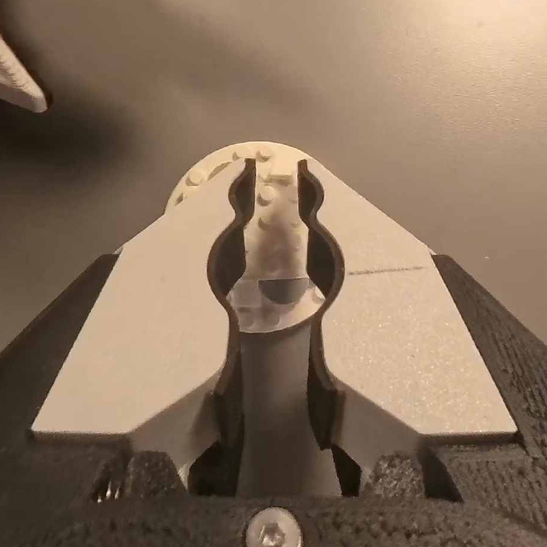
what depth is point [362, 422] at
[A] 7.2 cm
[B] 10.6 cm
[A] 7.2 cm
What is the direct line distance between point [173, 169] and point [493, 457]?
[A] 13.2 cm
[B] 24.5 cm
[A] 13.2 cm
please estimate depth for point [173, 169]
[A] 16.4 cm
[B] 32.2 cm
[A] 16.4 cm
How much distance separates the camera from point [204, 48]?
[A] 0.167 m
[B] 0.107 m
[A] 0.167 m
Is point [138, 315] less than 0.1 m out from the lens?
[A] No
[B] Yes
[B] Yes
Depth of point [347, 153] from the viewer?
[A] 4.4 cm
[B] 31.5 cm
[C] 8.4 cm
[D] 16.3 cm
[D] 16.3 cm
